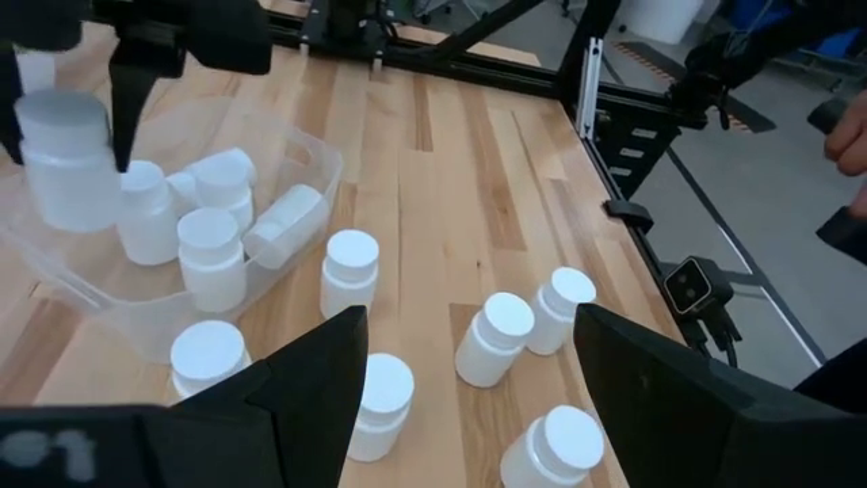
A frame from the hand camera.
<question>To push the bottle at (501, 326) toward the cap at (61, 114), which side of the bottle at (501, 326) does my hand go on, right or left, from the camera's view?</question>
<answer>right</answer>
<question>From the camera's viewpoint, should the cap at (61, 114) be moved right or left to close the sideways gap to the bottle at (501, 326)?</question>
<answer>right</answer>
<question>Trimming the image from the top edge downward, which of the cap at (61, 114) or the bottle at (501, 326) stays visible longer?</question>
<answer>the bottle</answer>
<question>Using screen coordinates where y increases downward, is the dy needed to move a cursor from the bottle at (501, 326) to the cap at (61, 114) negative or positive?</question>
<answer>negative</answer>
